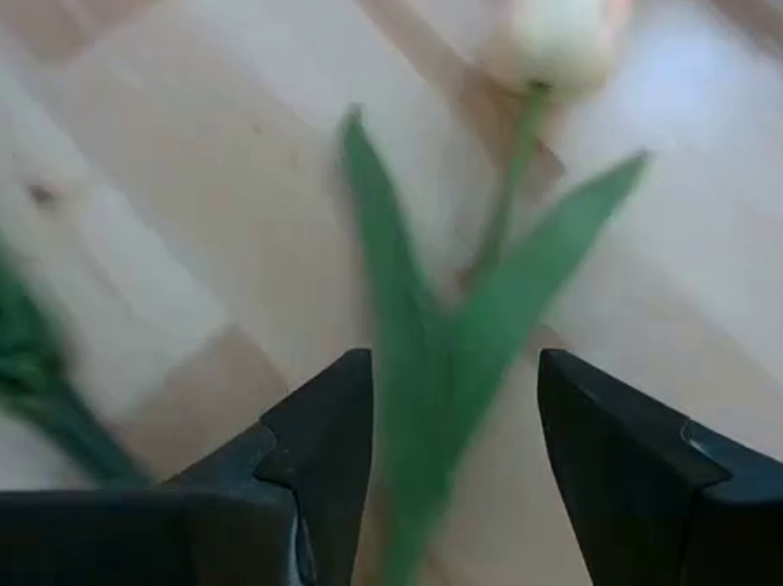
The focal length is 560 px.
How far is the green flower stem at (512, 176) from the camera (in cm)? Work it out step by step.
Actual size ≈ 4.9 cm
Opposite edges: (483, 274), (541, 84)
Size in pixels = √((541 − 483)² + (274 − 84)²) = 199 px
Distance from the camera = focal length × actual size ÷ size in pixels = 560 × 4.9 ÷ 199 = 13.8 cm
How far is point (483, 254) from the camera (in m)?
0.135
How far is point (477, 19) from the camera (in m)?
0.151
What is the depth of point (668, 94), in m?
0.154
